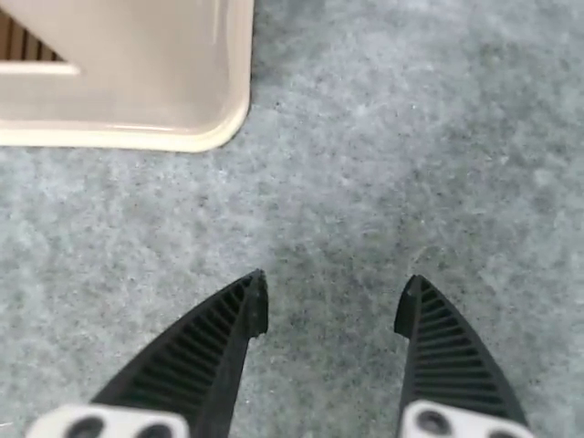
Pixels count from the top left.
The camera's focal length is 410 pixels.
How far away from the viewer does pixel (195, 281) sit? 5.4 inches
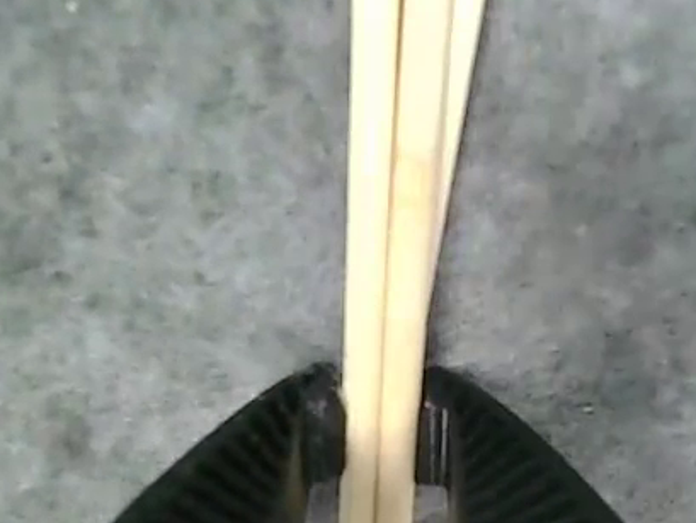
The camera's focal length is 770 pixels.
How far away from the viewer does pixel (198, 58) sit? 3.9 inches
